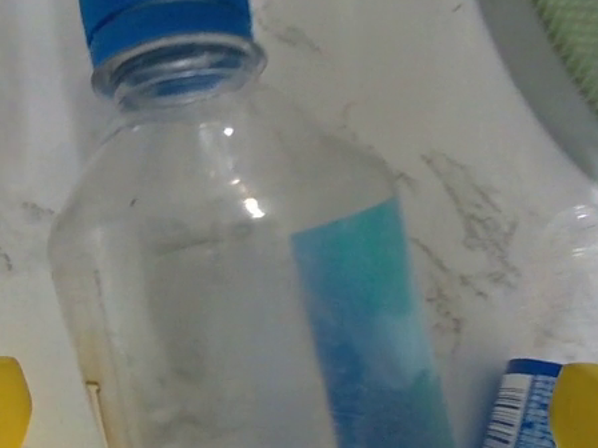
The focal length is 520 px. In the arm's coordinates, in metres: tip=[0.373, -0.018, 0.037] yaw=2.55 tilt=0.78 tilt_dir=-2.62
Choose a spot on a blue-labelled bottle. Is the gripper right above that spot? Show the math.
Blue-labelled bottle: at (242, 304)
Where the gripper would land: (244, 373)
Error right in the image ≈ -0.001 m
Error up in the image ≈ 0.015 m
Image right, in the arm's axes = (cos(yaw), sin(yaw)) = (cos(2.55), sin(2.55)) = (-0.830, 0.558)
Image up, in the arm's axes = (-sin(yaw), cos(yaw)) = (-0.558, -0.830)
Move = error right × image right + error up × image up = -0.001 × (-0.830, 0.558) + 0.015 × (-0.558, -0.830) = (-0.008, -0.013) m
Goal = tip + move = (0.373, -0.018) + (-0.008, -0.013) = (0.365, -0.031) m
Length of the move = √((-0.008)² + (-0.013)²) = 0.015 m
Lined up (within 0.02 m)? 0.015 < 0.02, so yes
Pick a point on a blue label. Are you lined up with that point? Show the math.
Blue label: at (361, 298)
Where the gripper would land: (244, 373)
Error right in the image ≈ 0.029 m
Error up in the image ≈ 0.017 m
Image right, in the arm's axes = (cos(yaw), sin(yaw)) = (cos(2.55), sin(2.55)) = (-0.830, 0.558)
Image up, in the arm's axes = (-sin(yaw), cos(yaw)) = (-0.558, -0.830)
Move = error right × image right + error up × image up = 0.029 × (-0.830, 0.558) + 0.017 × (-0.558, -0.830) = (-0.034, 0.002) m
Goal = tip + move = (0.373, -0.018) + (-0.034, 0.002) = (0.339, -0.016) m
Length of the move = √((-0.034)² + 0.002²) = 0.034 m
Lined up (within 0.02 m)? 0.034 ≥ 0.02, so no
